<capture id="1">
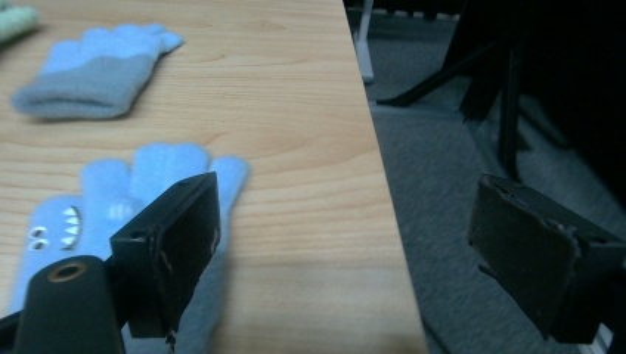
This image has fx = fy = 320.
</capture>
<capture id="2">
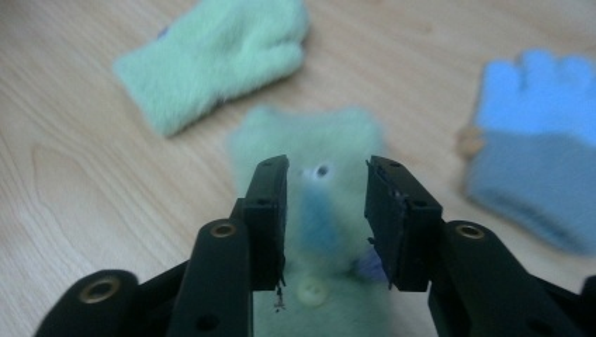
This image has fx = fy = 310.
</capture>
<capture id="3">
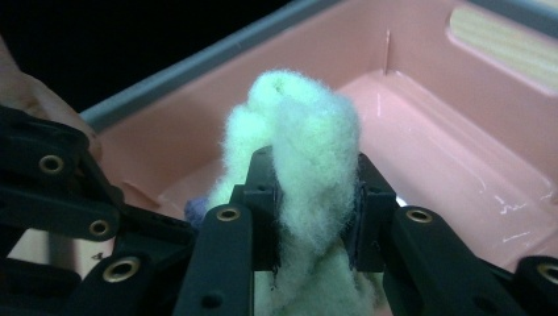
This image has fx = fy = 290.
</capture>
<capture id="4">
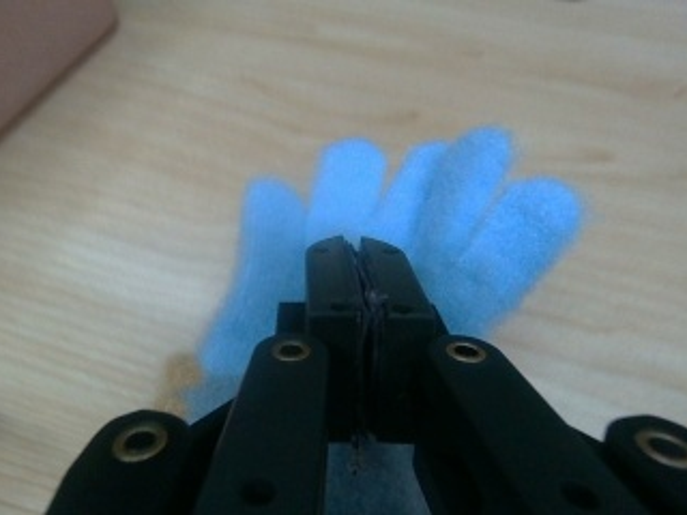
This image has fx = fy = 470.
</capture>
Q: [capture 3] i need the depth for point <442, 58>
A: 204 millimetres
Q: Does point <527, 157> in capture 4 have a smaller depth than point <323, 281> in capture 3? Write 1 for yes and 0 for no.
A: 0
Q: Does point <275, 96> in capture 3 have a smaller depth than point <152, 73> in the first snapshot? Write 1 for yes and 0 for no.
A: 1
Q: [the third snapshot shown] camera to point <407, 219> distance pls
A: 68 millimetres
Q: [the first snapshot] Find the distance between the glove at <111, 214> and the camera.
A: 131 millimetres
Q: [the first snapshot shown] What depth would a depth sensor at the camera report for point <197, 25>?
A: 290 millimetres
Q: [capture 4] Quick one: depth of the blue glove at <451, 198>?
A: 209 millimetres
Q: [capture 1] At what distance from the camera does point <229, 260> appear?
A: 132 millimetres
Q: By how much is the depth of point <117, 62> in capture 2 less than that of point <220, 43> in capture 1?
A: 105 millimetres
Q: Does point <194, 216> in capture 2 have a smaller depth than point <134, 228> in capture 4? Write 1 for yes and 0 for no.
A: 1
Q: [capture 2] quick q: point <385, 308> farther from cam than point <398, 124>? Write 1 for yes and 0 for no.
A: 0
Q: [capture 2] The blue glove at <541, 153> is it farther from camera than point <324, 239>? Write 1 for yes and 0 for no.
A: 1
